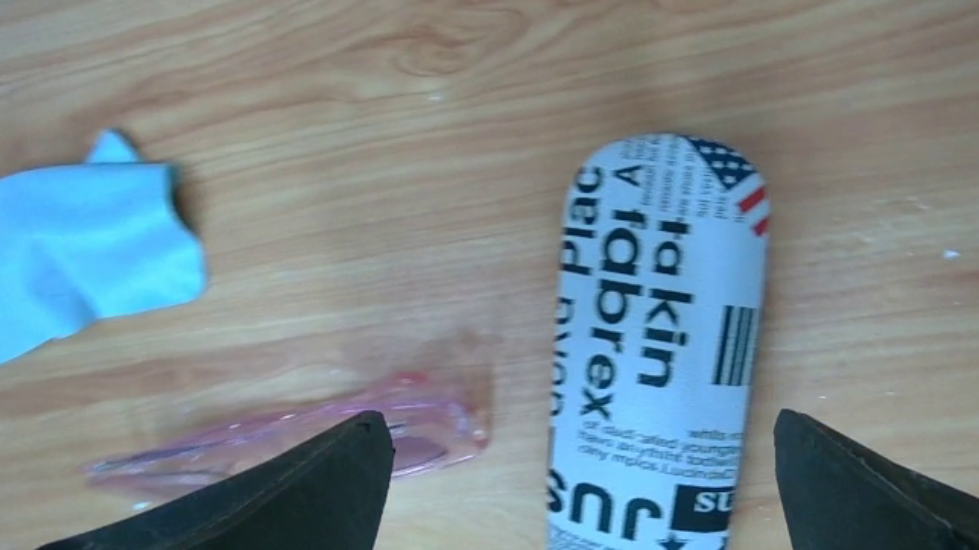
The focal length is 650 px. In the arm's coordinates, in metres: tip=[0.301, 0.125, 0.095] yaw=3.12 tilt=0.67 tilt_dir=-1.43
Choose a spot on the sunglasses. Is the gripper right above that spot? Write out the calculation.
Sunglasses: pixel (427, 424)
Going straight down, the gripper lands at: (585, 378)
Gap right in the image ≈ -0.065 m
Gap up in the image ≈ -0.028 m
Image right, in the arm's axes = (cos(yaw), sin(yaw)) = (cos(3.12), sin(3.12)) = (-1.000, 0.022)
Image up, in the arm's axes = (-sin(yaw), cos(yaw)) = (-0.022, -1.000)
Move = gap right * image right + gap up * image up = -0.065 * (-1.000, 0.022) + (-0.028) * (-0.022, -1.000) = (0.066, 0.027) m
Goal = tip + move = (0.301, 0.125) + (0.066, 0.027) = (0.367, 0.152) m
Length of the move = sqrt(0.066^2 + 0.027^2) = 0.071 m
Lined up (within 0.02 m)? 0.071 >= 0.02, so no
